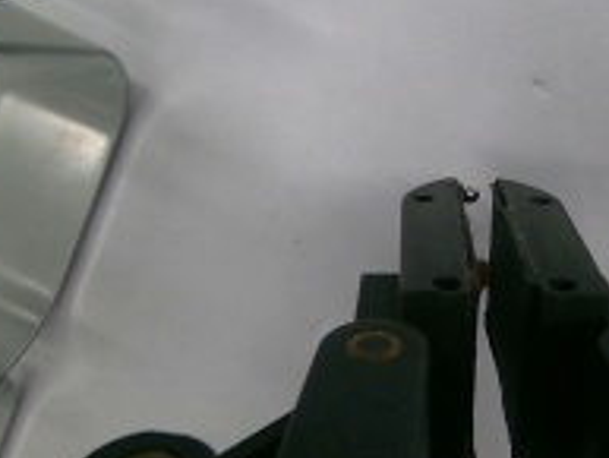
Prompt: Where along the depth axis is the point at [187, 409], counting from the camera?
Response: 13.6 cm

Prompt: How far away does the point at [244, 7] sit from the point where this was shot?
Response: 11.6 cm

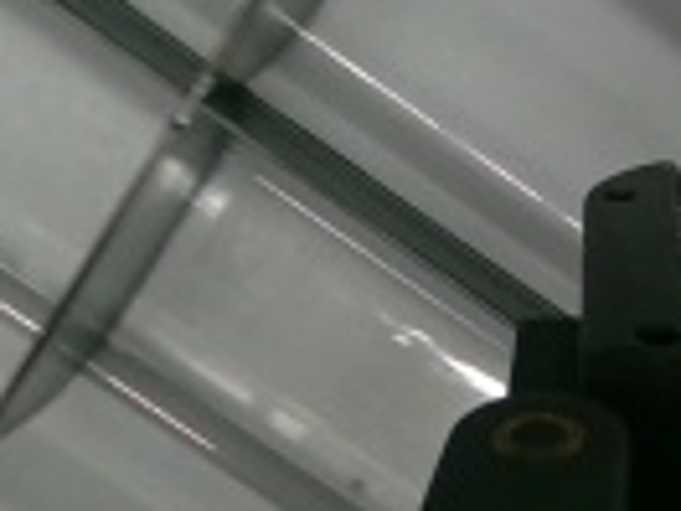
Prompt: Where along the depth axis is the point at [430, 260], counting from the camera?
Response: 17.2 cm

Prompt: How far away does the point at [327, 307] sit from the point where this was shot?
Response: 17.8 cm

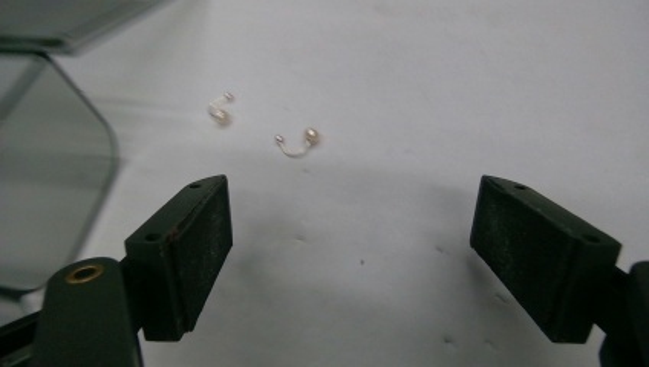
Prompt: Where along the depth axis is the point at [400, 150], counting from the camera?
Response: 12.7 cm

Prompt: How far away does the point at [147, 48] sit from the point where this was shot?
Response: 16.3 cm

